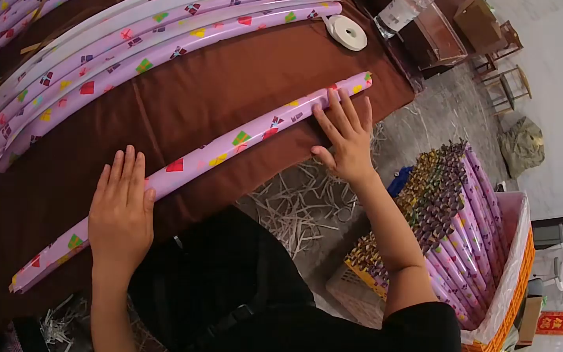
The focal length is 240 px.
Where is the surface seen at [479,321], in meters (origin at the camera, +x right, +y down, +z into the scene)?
(0.720, 0.546, 0.534)

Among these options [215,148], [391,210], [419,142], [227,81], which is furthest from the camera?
[419,142]

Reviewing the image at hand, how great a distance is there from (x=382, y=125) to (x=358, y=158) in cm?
120.7

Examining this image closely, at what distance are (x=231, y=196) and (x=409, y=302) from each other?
273 millimetres

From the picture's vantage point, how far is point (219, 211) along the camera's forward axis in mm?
316

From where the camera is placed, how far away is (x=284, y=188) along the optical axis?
3.782 ft

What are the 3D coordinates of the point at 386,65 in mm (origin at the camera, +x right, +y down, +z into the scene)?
(227, -242, 452)

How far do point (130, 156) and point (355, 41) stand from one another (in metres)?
0.44

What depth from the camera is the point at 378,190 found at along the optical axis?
38.5 cm

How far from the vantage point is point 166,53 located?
28.2 centimetres

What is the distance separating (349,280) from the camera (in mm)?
1112

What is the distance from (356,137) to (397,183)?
3.852 ft

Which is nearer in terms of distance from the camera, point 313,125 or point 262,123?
point 262,123

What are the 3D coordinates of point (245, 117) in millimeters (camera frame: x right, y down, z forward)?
(-53, -84, 340)

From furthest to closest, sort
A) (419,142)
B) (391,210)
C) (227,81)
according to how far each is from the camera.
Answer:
(419,142)
(391,210)
(227,81)

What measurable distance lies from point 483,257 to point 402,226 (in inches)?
21.91

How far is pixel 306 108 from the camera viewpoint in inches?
13.37

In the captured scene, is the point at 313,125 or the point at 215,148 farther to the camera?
the point at 313,125

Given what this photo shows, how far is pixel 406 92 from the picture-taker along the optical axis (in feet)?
1.51

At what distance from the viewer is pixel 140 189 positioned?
9.50 inches

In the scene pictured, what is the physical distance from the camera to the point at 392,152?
4.756 ft

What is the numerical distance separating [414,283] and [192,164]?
342mm
